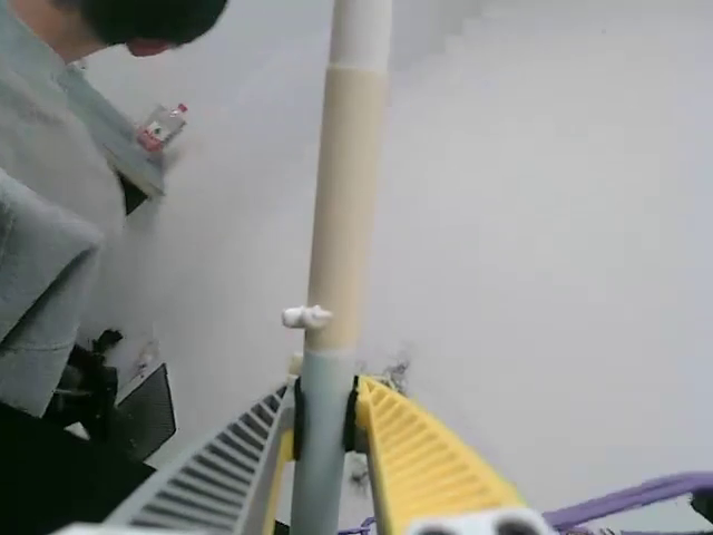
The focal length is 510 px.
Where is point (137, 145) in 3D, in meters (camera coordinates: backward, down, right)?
(-1.682, -0.390, -0.683)

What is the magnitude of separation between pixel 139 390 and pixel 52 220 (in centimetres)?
114.2

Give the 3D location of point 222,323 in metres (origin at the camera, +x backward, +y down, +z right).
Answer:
(-1.391, 0.166, -0.334)

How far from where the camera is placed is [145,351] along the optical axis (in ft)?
5.067

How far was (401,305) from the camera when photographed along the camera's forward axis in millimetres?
1031

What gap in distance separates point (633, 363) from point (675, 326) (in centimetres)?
7.7

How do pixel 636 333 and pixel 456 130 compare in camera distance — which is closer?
pixel 636 333

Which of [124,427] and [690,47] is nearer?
[690,47]

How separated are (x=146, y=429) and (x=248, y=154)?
0.941m

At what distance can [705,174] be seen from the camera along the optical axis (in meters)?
0.811

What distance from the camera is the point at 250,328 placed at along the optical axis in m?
1.302

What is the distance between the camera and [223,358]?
4.227 ft

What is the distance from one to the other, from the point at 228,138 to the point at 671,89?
1.295 m

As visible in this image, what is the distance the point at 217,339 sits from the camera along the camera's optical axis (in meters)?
1.358

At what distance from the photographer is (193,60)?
1.716m

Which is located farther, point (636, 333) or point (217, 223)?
point (217, 223)

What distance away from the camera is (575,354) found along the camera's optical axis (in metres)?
0.754

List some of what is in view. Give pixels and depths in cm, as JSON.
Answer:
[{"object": "pen", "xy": [343, 223], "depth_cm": 12.1}]
